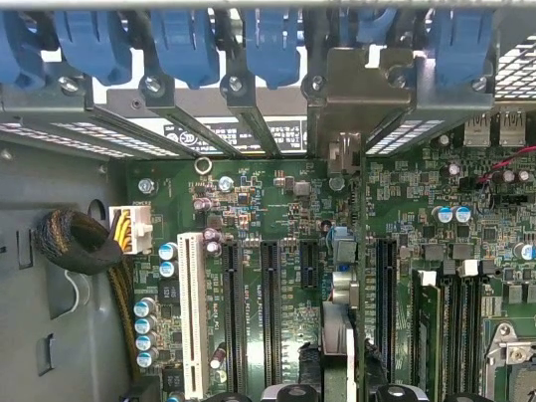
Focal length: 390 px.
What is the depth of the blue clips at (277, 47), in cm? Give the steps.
Real size ≈ 1.1 cm
Endpoints: (246, 49), (297, 47)
Size in pixels = √((297 - 246)² + (49 - 47)²) = 51 px
Depth = focal length × real size / size in pixels = 390 × 1.1 / 51 = 8.4 cm
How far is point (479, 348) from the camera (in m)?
0.216
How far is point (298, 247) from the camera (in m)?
0.210
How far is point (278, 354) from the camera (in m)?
0.214
